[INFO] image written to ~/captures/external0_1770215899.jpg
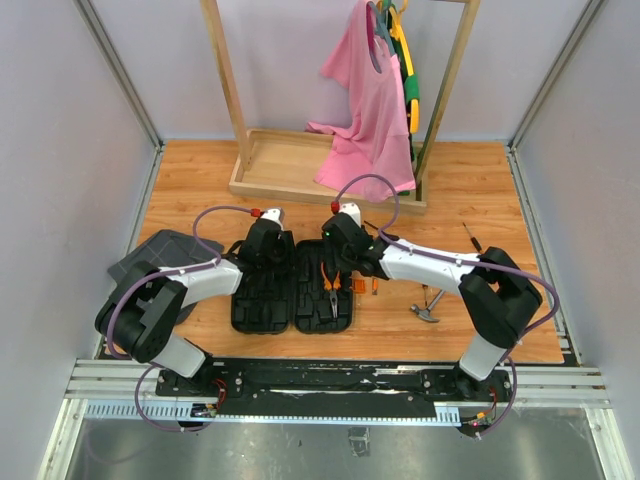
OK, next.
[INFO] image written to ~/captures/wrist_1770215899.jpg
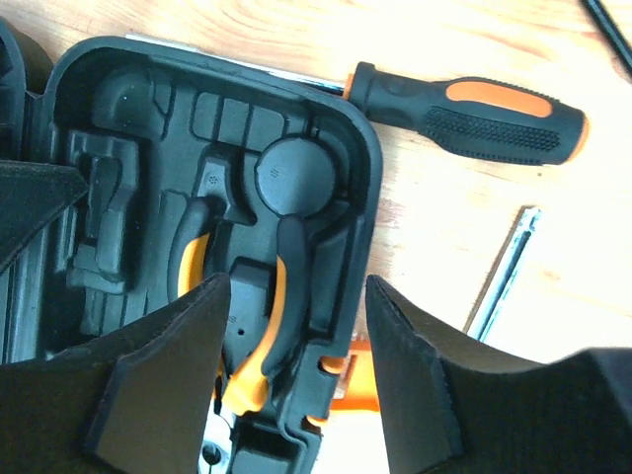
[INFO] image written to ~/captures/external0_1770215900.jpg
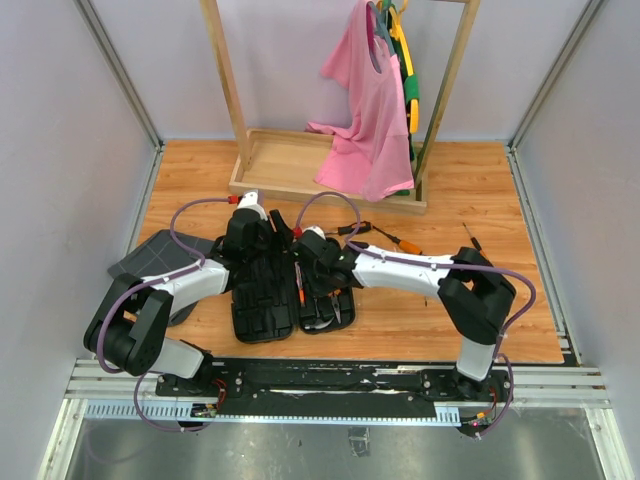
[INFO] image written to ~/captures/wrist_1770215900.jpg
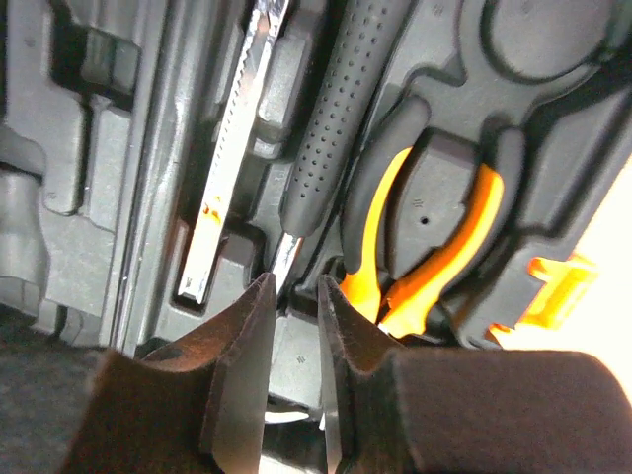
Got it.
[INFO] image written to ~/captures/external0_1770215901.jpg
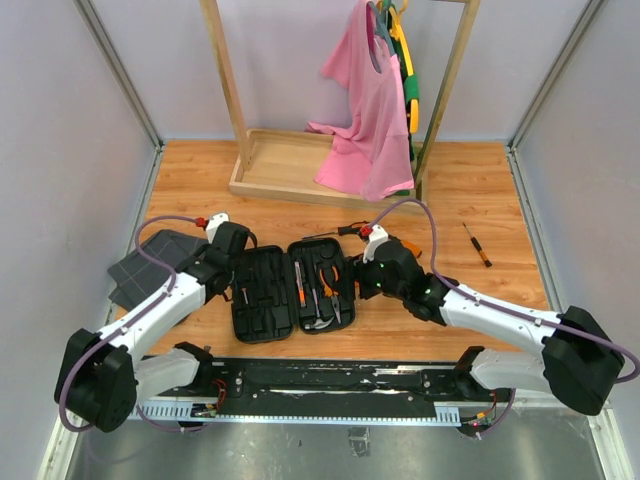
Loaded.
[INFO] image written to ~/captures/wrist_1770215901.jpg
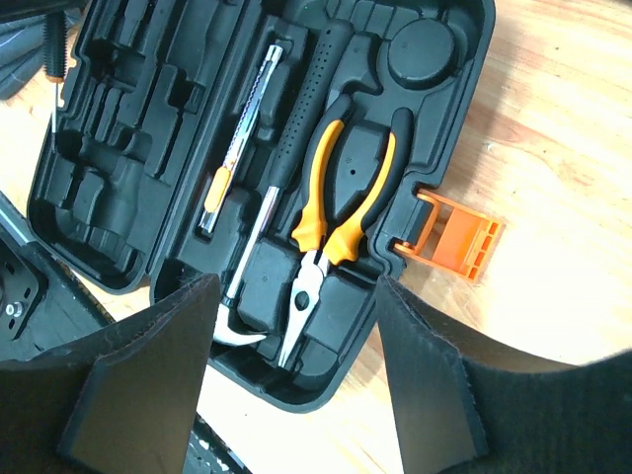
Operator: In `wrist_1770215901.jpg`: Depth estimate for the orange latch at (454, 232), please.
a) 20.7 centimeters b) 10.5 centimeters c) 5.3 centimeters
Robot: a) 20.7 centimeters
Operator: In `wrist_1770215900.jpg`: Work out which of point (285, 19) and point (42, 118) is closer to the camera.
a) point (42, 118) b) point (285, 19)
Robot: b) point (285, 19)
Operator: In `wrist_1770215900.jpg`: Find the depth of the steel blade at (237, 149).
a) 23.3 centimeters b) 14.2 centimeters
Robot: b) 14.2 centimeters
